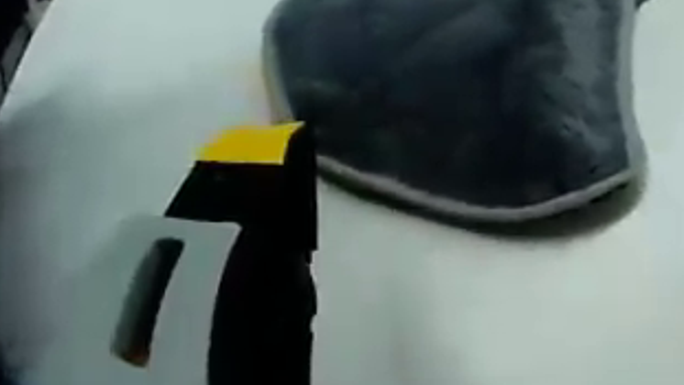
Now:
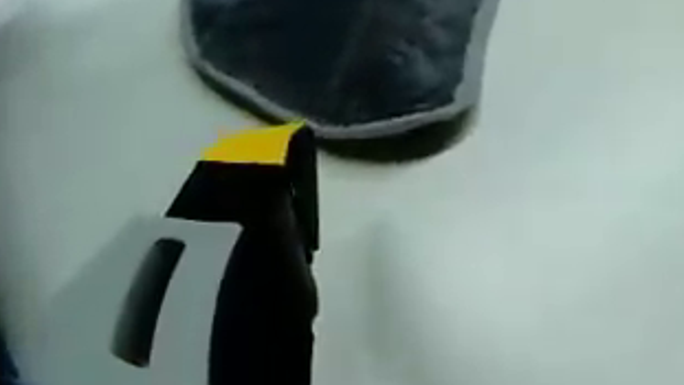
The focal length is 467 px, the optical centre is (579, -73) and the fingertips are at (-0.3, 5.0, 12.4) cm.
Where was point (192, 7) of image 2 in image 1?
[283, 92]
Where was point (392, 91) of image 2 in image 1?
[572, 165]
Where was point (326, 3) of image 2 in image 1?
[458, 82]
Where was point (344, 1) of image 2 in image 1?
[473, 78]
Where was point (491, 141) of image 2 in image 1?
[670, 200]
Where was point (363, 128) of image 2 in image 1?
[547, 205]
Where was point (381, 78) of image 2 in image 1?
[560, 154]
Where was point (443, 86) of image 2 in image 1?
[615, 154]
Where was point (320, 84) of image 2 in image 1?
[477, 168]
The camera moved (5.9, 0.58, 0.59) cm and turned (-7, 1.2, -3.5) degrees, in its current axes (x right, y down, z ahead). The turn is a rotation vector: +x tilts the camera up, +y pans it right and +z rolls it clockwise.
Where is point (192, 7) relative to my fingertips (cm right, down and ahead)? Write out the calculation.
Same point in image 1: (283, 92)
Lens distortion: too large to triangulate
Depth: about 19.4 cm
Right of the camera: about -21.9 cm
Down from the camera: about 4.6 cm
From the fingertips = (right, down, depth) - fingertips = (-21.9, 4.6, 19.4) - (-0.3, 5.0, 12.4) = (-21.6, -0.4, 7.0) cm
Between the fingers? no
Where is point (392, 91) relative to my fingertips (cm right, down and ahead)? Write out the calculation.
Same point in image 1: (572, 165)
Lens distortion: too large to triangulate
Depth: about 16.1 cm
Right of the camera: about -7.1 cm
Down from the camera: about 6.3 cm
From the fingertips = (right, down, depth) - fingertips = (-7.1, 6.3, 16.1) - (-0.3, 5.0, 12.4) = (-6.8, 1.3, 3.7) cm
Between the fingers? no
